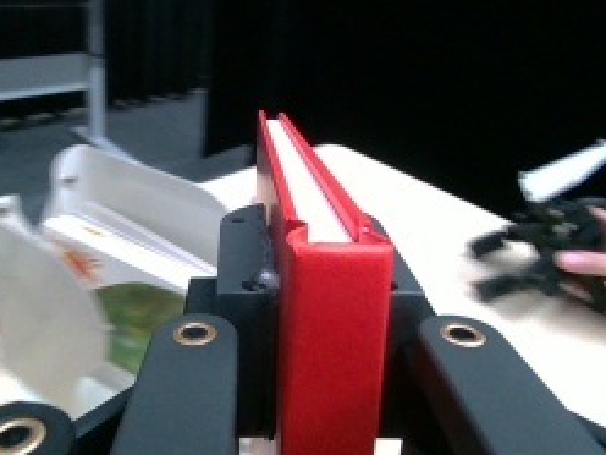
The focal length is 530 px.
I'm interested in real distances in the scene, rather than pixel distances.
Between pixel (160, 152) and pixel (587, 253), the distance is 1.98 m.
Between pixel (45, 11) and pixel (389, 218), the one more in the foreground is pixel (389, 218).
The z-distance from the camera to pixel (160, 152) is 2.27 m.
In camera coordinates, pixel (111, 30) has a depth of 2.45 m.
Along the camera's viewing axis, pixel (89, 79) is 2.12 m out.
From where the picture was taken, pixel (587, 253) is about 0.54 m away.
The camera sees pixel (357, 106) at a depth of 1.85 m.
